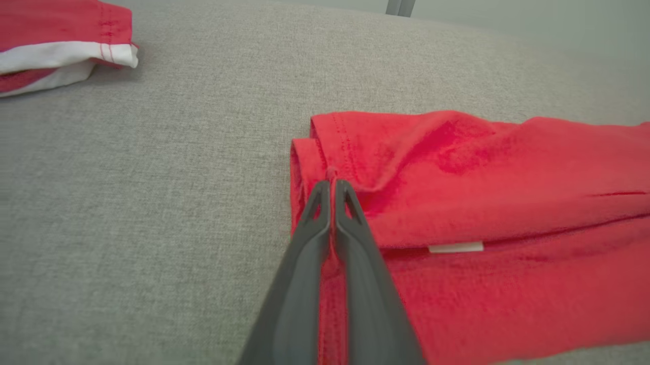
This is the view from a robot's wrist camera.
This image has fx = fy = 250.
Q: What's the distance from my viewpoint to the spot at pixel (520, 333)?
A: 4.2 inches
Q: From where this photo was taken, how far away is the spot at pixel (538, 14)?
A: 24.1 inches
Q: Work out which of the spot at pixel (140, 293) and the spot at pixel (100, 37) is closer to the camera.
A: the spot at pixel (140, 293)
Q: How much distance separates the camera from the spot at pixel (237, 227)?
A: 4.6 inches
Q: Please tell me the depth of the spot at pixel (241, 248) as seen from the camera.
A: 4.4 inches
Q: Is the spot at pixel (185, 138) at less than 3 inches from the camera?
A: nope
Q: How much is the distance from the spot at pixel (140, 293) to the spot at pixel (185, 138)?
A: 3.2 inches
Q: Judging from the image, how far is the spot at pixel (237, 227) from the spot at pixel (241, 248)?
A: 0.4 inches
